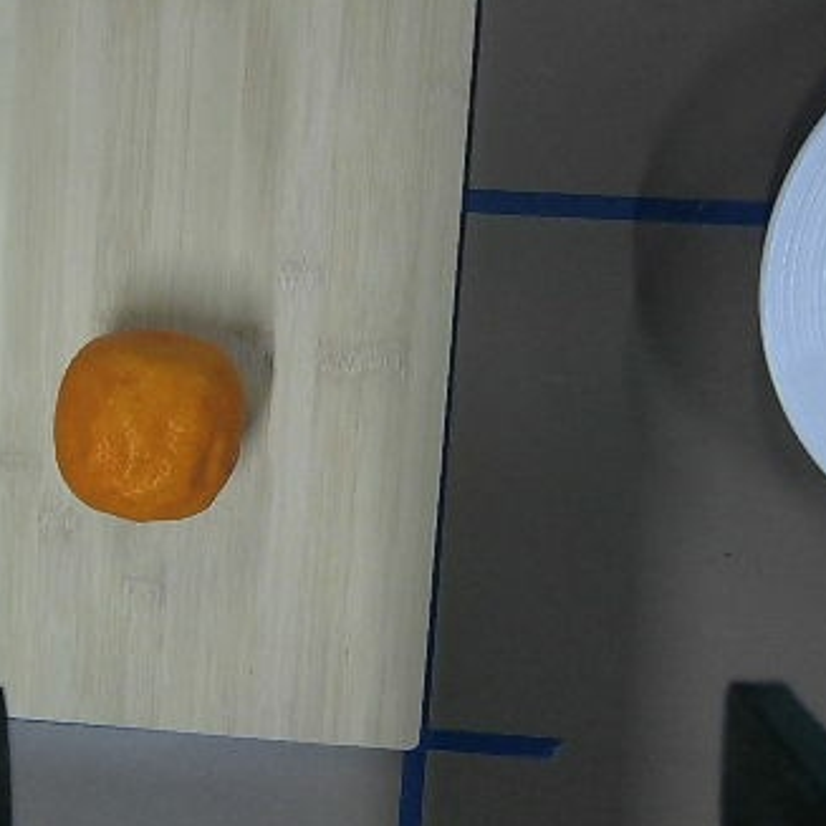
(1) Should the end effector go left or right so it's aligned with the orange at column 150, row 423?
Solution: left
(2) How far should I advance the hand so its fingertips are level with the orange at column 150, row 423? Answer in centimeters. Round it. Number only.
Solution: 27
